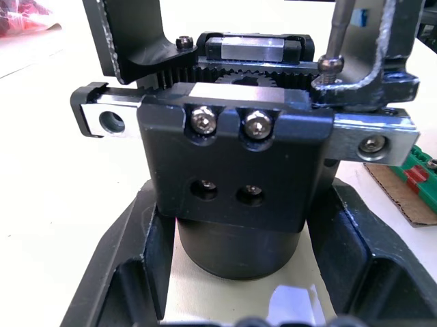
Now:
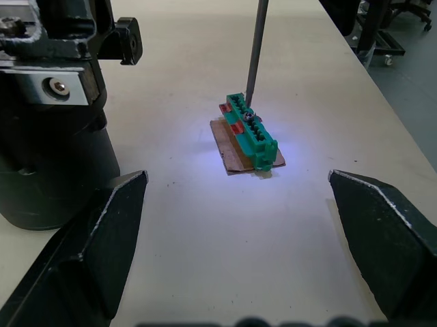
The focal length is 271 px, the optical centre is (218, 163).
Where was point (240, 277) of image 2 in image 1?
out of view
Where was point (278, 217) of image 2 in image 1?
out of view
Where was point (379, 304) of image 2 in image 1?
on the gripper
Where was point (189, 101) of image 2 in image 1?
hidden
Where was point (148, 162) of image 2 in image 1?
hidden
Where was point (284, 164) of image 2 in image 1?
out of view
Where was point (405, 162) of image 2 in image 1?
out of view
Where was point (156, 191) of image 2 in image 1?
hidden
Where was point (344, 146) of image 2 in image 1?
out of view
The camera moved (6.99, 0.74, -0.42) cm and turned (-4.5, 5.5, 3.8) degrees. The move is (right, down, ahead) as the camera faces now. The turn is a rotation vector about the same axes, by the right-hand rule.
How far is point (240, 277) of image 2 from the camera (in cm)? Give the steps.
In image 1: out of view, so can't triangulate
Depth ≈ 8.9 cm
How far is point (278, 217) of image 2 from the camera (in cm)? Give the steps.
In image 1: out of view, so can't triangulate
Depth ≈ 10.6 cm
